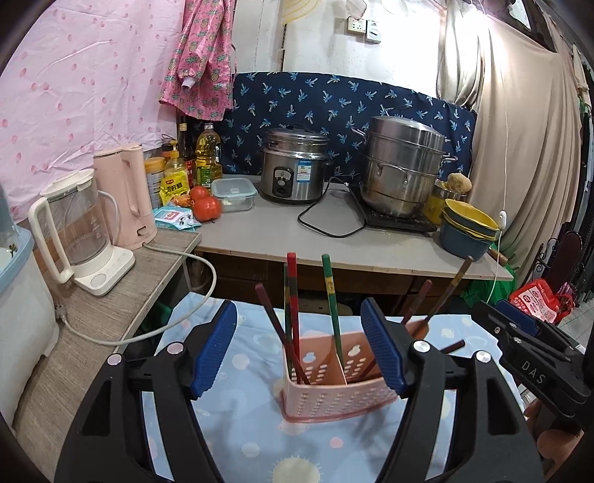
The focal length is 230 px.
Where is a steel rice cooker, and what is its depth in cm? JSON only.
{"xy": [296, 163], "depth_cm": 73.6}
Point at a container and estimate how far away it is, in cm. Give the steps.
Position in the image: (236, 193)
Opposite edges: (213, 196), (257, 193)
Apparent size = sqrt((257 - 213)**2 + (196 - 193)**2) = 44 px
Real size ~ 14.3 cm
Depth = focal length * real size / apparent size = 230 * 14.3 / 44 = 74.8 cm
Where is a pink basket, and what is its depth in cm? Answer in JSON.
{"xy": [329, 399], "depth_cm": 20.7}
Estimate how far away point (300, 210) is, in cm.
79.7
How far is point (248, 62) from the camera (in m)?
0.85
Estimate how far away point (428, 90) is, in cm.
85.7
